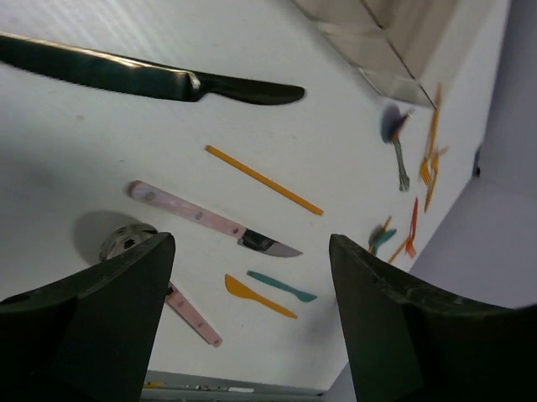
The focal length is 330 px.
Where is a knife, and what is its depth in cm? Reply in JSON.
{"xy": [80, 66], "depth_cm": 16.0}
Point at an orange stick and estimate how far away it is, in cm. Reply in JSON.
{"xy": [211, 150], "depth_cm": 23.9}
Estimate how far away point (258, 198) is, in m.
0.30
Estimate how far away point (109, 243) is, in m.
0.21
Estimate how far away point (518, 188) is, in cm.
85.0
